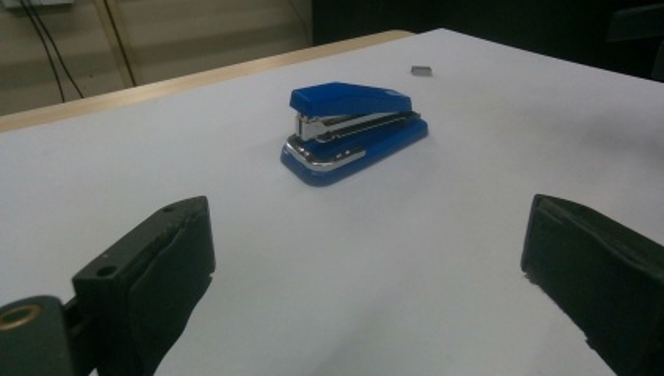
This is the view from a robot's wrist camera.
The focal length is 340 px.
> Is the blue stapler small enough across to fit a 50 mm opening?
no
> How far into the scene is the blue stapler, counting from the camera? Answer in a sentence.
The image puts the blue stapler at a depth of 272 mm.
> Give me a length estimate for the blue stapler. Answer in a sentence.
Judging from the image, the blue stapler is about 109 mm long.
